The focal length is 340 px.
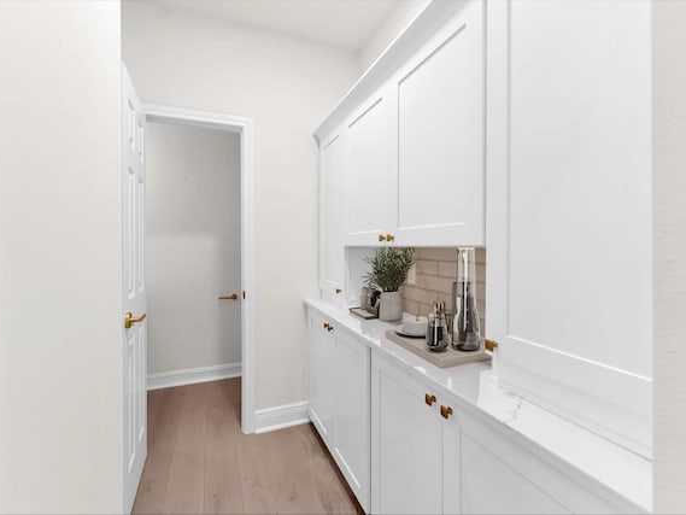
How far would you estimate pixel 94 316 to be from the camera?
1.97 ft

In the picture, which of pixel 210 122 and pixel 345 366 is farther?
pixel 210 122

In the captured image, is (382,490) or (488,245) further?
(382,490)

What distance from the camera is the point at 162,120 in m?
2.19

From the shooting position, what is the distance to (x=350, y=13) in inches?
86.4

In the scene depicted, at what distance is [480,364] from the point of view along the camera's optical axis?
113cm

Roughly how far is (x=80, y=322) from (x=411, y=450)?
1.06 metres

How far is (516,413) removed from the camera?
805 millimetres

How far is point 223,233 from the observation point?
11.0 feet

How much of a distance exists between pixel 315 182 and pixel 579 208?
6.49 ft

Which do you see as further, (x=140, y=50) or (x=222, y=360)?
(x=222, y=360)

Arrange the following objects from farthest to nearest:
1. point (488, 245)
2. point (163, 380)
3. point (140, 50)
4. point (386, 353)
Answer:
point (163, 380) > point (140, 50) > point (386, 353) > point (488, 245)

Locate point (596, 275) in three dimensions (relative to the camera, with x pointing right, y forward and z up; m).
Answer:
(0.53, 0.71, -0.04)

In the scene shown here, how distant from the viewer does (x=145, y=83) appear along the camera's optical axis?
212cm

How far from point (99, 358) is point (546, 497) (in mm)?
908

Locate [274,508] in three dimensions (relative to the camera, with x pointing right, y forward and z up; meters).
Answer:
(-0.33, 1.67, -1.22)

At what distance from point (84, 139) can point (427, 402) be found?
3.41ft

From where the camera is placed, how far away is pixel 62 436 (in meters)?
0.42

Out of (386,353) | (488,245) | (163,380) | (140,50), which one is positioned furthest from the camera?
(163,380)

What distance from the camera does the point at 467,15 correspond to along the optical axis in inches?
41.7

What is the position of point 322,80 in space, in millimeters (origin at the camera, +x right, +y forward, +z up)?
(-151, 2536, 1313)

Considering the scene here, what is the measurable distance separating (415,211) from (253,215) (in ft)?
4.43

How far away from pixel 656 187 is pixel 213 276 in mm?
3431
